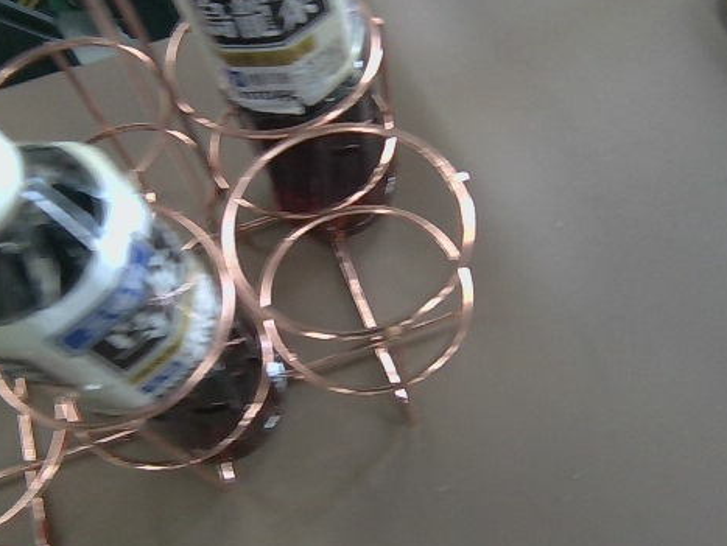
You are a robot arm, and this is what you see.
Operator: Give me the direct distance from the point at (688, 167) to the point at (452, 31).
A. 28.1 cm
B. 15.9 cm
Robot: B
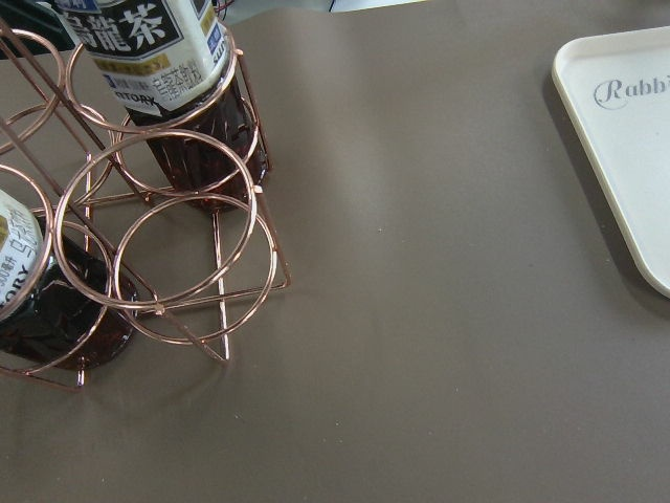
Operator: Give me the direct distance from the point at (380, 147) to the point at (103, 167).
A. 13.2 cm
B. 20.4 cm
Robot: B
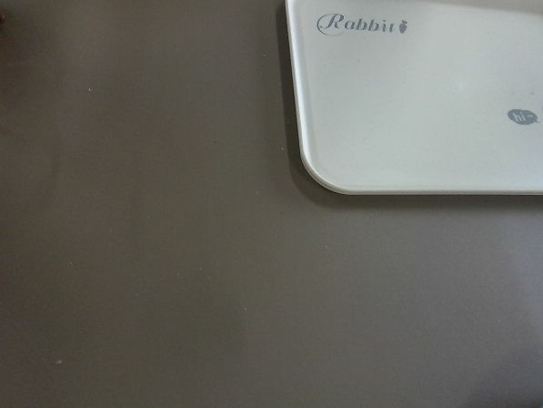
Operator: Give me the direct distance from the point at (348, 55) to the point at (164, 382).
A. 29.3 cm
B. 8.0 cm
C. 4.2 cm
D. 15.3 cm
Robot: A
